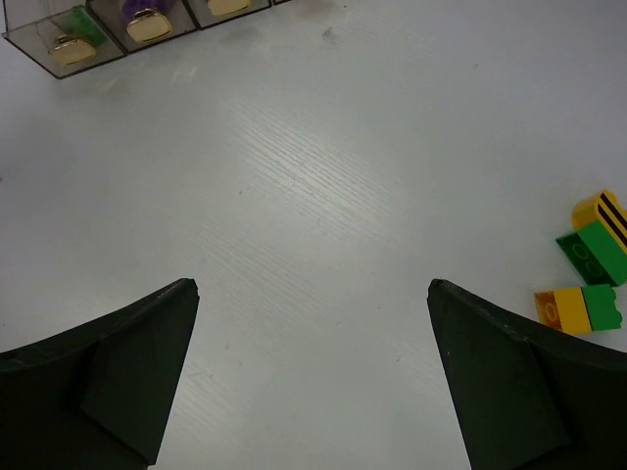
Q: What's the distance from my viewpoint to the green block at (600, 298)?
A: 10.5 inches
B: 19.7 inches
A: A
Q: Looking at the image, how far left or right of the fingertips is the green block at (600, 298)?
A: left: 8.0 inches
B: right: 8.0 inches
A: B
